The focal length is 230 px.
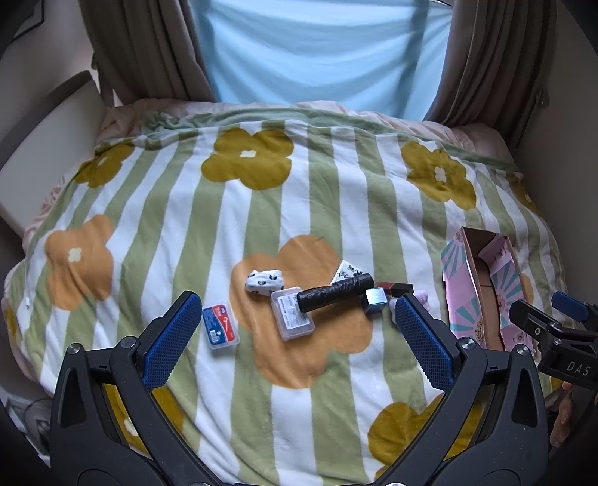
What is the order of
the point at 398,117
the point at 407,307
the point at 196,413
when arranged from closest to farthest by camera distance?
the point at 407,307, the point at 196,413, the point at 398,117

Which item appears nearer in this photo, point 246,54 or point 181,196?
point 181,196

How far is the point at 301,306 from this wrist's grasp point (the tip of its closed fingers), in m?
0.259

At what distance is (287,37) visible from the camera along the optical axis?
2.365 ft

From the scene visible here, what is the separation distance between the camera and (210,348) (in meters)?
0.341

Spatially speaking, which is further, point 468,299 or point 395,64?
point 395,64

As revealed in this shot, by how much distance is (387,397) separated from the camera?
291 millimetres

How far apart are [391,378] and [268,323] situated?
9.72 inches

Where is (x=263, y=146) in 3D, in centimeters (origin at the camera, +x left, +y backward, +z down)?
(10.3, -63.6, -24.2)

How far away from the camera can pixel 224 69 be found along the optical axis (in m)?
0.820

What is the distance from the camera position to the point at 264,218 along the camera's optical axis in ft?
1.640

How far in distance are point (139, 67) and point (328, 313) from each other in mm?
1113

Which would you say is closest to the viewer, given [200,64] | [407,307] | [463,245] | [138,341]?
[138,341]

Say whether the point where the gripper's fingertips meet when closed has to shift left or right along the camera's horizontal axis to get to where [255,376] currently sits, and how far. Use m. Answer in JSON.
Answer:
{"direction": "left", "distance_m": 0.073}

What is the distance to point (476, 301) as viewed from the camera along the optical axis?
12.18 inches

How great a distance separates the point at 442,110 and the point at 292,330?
101.4cm

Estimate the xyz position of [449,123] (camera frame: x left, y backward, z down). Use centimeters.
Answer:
(-67.1, -78.8, -47.5)

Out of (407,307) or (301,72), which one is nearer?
(407,307)

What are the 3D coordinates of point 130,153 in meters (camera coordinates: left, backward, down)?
(0.584, -0.613, -0.263)

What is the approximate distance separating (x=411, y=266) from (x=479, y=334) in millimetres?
219

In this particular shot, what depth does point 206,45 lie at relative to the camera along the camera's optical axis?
708mm

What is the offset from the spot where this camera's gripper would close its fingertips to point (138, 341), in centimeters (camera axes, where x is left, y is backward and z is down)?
(6.2, 6.5, 0.8)

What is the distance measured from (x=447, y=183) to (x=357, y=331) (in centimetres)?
50.1

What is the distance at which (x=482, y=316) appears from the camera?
28.2 cm

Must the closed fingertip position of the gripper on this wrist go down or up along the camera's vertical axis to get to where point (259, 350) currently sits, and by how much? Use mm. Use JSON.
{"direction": "down", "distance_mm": 171}

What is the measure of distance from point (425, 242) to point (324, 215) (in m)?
0.253

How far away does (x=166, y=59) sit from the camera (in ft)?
1.989
